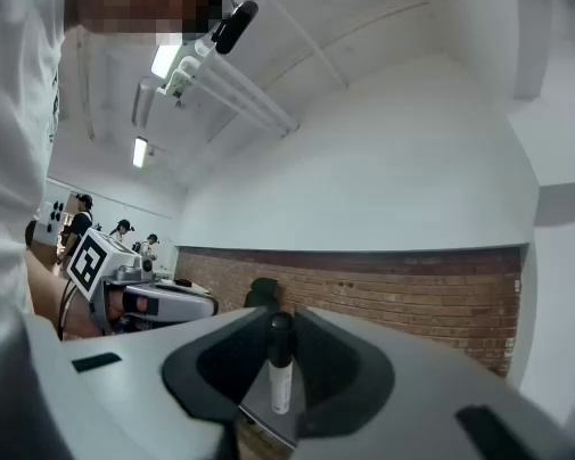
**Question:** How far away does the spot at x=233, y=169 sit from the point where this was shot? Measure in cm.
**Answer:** 239.5 centimetres, roughly.

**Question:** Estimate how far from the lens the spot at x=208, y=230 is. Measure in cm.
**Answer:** 240.3 centimetres or so.

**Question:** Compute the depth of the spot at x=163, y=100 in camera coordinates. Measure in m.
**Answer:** 1.497 metres.

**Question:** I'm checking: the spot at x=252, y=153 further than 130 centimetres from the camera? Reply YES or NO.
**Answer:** YES

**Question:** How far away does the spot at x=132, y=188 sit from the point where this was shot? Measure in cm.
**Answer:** Close to 280.9 centimetres.

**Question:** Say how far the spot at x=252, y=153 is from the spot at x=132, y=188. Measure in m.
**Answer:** Looks like 2.880 metres.

